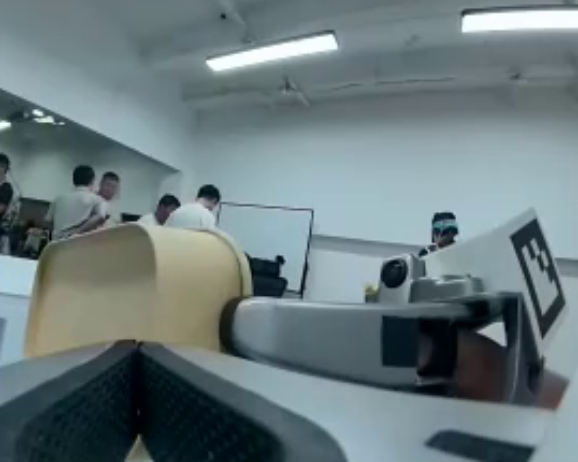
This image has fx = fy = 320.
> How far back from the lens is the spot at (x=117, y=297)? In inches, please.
Approximately 5.2 inches
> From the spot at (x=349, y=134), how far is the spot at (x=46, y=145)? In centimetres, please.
Approximately 436.8 centimetres
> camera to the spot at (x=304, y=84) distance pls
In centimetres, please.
Approximately 365.4 centimetres
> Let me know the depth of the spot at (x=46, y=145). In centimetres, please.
Approximately 390.9 centimetres
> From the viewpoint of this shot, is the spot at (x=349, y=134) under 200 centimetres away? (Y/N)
N
